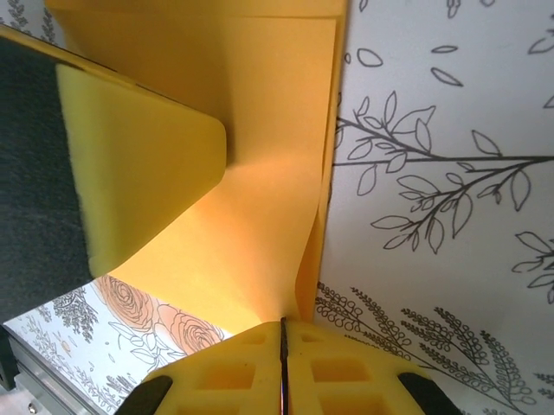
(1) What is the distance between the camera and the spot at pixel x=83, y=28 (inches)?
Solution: 3.9in
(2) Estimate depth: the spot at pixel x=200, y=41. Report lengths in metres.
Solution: 0.080m
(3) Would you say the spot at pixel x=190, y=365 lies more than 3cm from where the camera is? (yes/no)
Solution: Yes
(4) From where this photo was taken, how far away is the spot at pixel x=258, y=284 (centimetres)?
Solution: 9.5cm
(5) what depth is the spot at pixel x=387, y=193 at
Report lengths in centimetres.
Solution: 7.0cm
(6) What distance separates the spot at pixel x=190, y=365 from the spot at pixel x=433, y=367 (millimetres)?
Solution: 55mm
